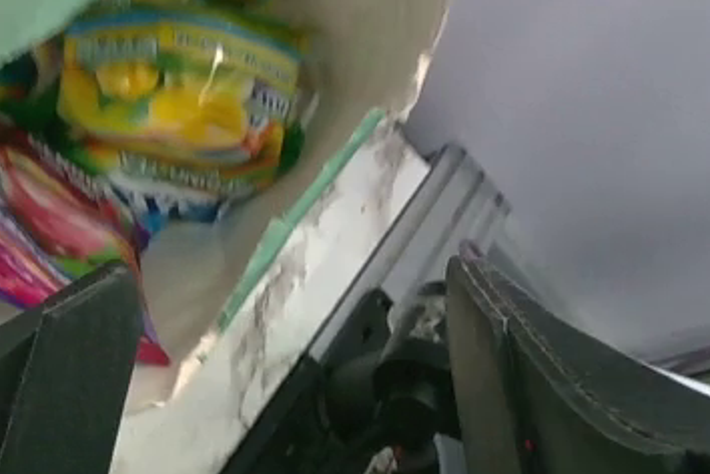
The distance from the gripper fingertips to the magenta packet at (11,217) is what, in meters?
0.207
What's the spacing between the jaw tips and the yellow packet at (181,87), in meters?
0.264
